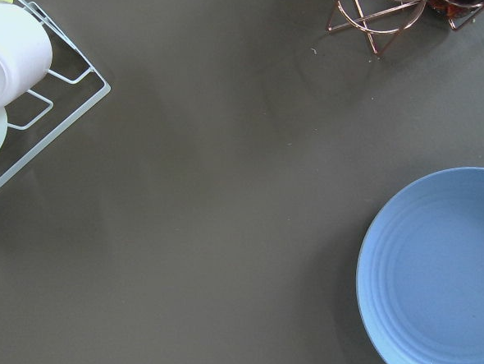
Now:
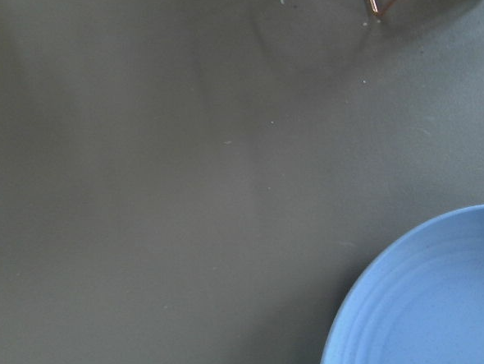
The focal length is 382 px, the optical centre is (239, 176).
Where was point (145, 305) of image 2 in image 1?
[249, 244]
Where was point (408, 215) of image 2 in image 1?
[407, 180]
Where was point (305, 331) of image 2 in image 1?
[346, 255]
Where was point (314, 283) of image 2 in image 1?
[350, 226]
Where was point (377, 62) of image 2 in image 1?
[380, 84]
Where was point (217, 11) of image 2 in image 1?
[276, 64]
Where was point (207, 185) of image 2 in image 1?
[279, 171]
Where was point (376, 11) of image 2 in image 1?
[376, 52]
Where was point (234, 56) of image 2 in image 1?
[288, 90]
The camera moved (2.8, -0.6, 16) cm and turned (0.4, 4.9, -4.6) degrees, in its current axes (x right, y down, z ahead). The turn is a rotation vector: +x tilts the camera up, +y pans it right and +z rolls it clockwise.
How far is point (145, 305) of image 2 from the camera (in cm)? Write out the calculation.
In image 1: (249, 244)
Lens distortion: small
Without the rotation = (249, 244) rotated by (-0.4, -4.9, 4.6) degrees = (211, 246)
Parallax in x = 211 - 145 = 66 px
Pixels from centre = 211 - 239 = -28 px
Depth = (focal length * move right - pixels from centre * move ahead) / parallax = (382 * 2.8 - (-28) * 16) / 66 = (1069.6 - (-448)) / 66 = 1517.6 / 66 = 23.0 cm
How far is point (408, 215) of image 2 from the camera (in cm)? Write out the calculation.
In image 1: (407, 180)
Lens distortion: small
Without the rotation = (407, 180) rotated by (-0.4, -4.9, 4.6) degrees = (368, 194)
Parallax in x = 368 - 408 = -40 px
Pixels from centre = 368 - 239 = 129 px
Depth = (focal length * move right - pixels from centre * move ahead) / parallax = (382 * 2.8 - 129 * 16) / (-40) = (1069.6 - 2064) / (-40) = -994.4 / (-40) = 24.9 cm
